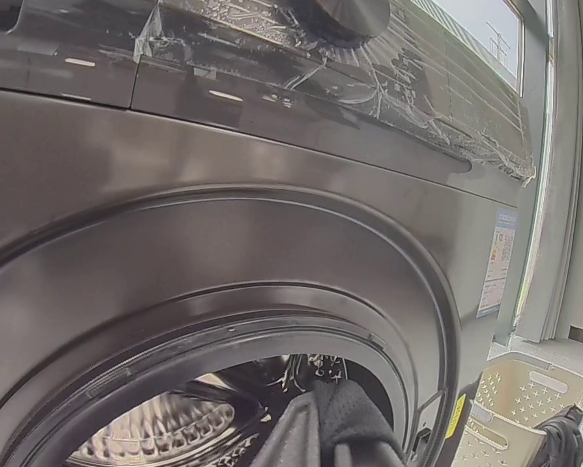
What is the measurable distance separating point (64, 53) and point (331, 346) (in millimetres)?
194

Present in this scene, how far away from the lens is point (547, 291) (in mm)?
1649

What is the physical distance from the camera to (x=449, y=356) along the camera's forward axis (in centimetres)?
29.2

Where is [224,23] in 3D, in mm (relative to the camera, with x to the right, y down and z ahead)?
(-27, -81, 118)

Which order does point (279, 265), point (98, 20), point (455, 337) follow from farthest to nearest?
1. point (455, 337)
2. point (279, 265)
3. point (98, 20)

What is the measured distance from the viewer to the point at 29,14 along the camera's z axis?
8.6 cm

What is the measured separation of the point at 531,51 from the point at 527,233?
1.051 m

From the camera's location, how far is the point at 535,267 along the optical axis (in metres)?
1.690

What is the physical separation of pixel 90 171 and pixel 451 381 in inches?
13.67

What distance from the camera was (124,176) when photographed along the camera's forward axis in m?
0.120

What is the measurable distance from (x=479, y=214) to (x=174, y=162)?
0.821 feet

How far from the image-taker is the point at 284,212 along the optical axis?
0.165m

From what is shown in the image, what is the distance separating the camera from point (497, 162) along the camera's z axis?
0.857 feet

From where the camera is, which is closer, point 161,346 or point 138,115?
point 138,115

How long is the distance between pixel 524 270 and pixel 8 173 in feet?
7.137

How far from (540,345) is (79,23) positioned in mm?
2447

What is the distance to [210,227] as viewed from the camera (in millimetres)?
148

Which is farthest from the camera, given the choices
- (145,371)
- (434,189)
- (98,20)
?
(434,189)

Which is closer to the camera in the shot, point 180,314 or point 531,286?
point 180,314

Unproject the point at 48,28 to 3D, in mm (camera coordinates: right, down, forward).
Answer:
(-85, -69, 91)

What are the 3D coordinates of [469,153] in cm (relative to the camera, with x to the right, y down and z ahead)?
(13.5, -6.0, 23.3)

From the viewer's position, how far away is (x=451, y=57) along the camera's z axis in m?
0.216

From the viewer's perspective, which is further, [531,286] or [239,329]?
[531,286]
